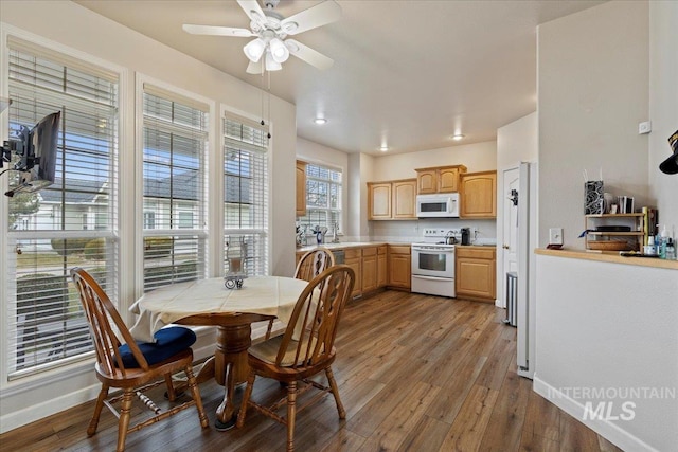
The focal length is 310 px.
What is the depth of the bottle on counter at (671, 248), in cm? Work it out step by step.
Opposite edges: (671, 237), (671, 259)
Physical size ≈ 11.9 cm
Size in pixels = 259 - 237 = 22 px
Distance from the camera = focal length * physical size / size in pixels = 310 * 11.9 / 22 = 167.7 cm
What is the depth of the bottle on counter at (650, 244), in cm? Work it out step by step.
Opposite edges: (649, 235), (649, 256)
Physical size ≈ 11.7 cm
Size in pixels = 256 - 235 = 21 px
Distance from the camera = focal length * physical size / size in pixels = 310 * 11.7 / 21 = 172.7 cm
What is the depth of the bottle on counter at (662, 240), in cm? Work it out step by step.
Opposite edges: (663, 225), (662, 258)
Physical size ≈ 17.9 cm
Size in pixels = sqrt((663 - 662)^2 + (258 - 225)^2) = 33 px
Distance from the camera = focal length * physical size / size in pixels = 310 * 17.9 / 33 = 168.2 cm
